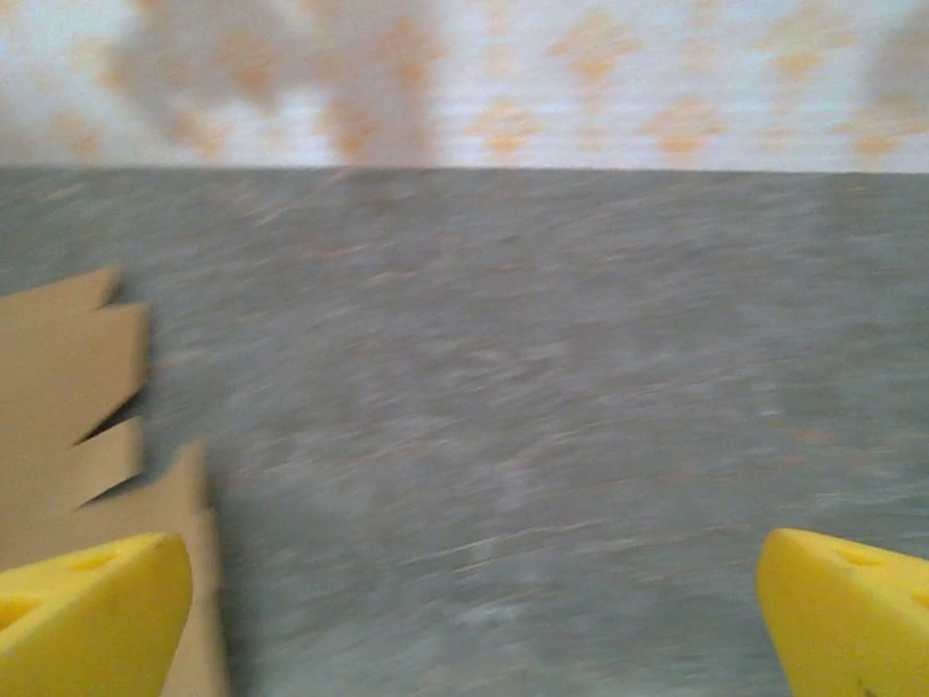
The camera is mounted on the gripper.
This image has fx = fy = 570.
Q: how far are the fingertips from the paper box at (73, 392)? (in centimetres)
37.0
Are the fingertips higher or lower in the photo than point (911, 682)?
higher
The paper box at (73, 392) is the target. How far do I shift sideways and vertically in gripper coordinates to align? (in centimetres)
left 25.6, down 11.4
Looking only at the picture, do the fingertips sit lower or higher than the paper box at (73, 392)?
lower
